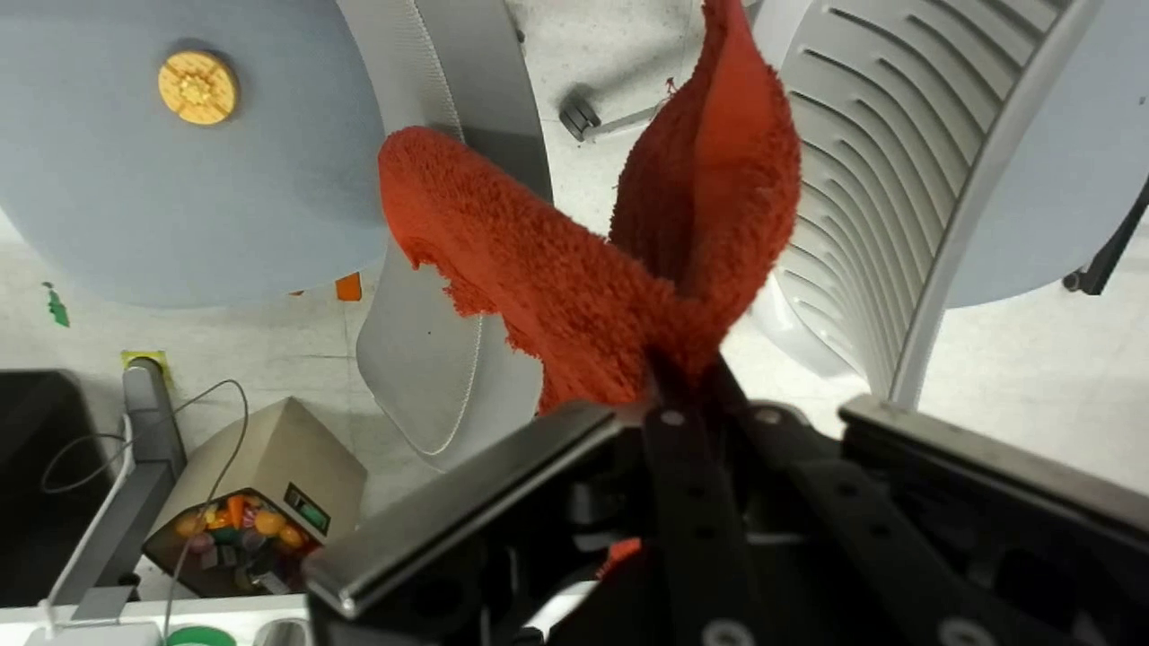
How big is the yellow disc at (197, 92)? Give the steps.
True size ≈ 7.1 cm
Endpoints: (197, 51), (197, 124)
Size in the image = 124 - 51 = 73 px
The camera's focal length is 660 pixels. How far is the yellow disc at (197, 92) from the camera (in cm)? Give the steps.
Depth = focal length · true size / size in the image = 660 · 7.1 / 73 = 64.2 cm
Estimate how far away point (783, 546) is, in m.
0.09
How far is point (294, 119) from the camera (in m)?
0.72
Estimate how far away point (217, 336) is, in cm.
132.2
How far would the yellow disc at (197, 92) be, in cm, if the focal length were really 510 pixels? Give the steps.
Depth = focal length · true size / size in the image = 510 · 7.1 / 73 = 49.6 cm
